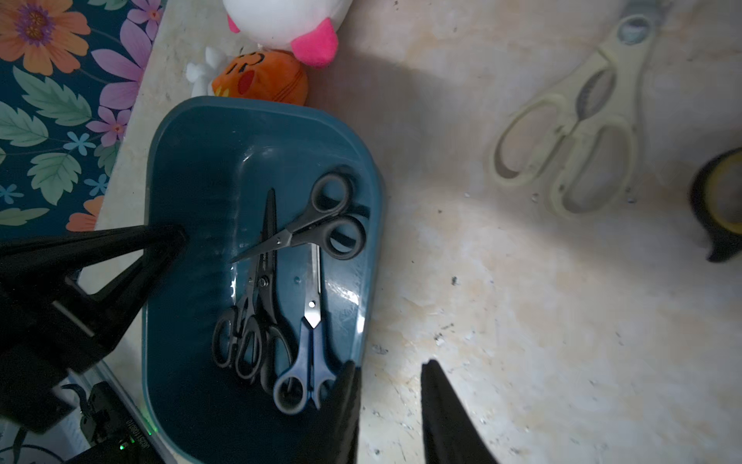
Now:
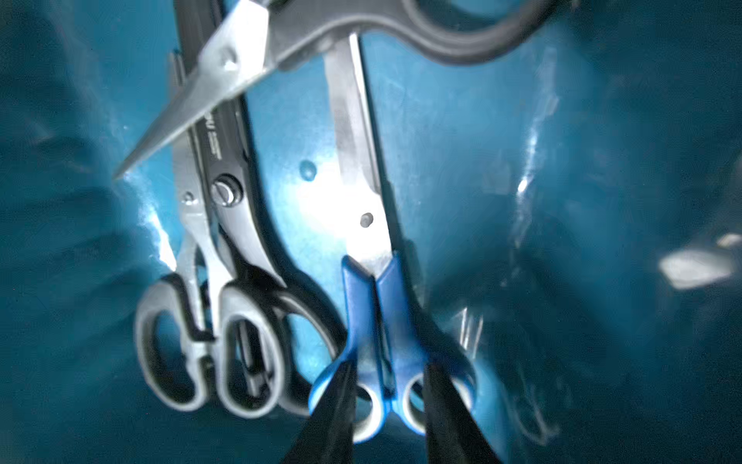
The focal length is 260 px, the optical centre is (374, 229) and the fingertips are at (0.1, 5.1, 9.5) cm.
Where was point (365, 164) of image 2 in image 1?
[315, 284]
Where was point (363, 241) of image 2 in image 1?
[310, 312]
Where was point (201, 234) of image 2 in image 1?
[249, 294]
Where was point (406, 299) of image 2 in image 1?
[324, 341]
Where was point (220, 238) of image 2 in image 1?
[256, 297]
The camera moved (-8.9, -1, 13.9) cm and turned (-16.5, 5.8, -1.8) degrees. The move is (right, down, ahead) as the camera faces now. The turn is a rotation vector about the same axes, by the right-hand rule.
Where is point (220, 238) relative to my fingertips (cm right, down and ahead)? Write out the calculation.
In image 1: (256, 297)
Lens distortion: small, but non-square pixels can throw off triangulation
Depth ≈ 11.6 cm
Right of the camera = (x − centre x) × depth ÷ focal length = (220 − 374) × 11.6 ÷ 260 = -6.9 cm
Down from the camera = (y − centre y) × depth ÷ focal length = (238 − 229) × 11.6 ÷ 260 = 0.4 cm
Offset = (right, down, depth) − fingertips = (-6.9, 0.4, 11.6) − (0.1, 5.1, 9.5) = (-7.0, -4.7, 2.1) cm
Between the fingers? no
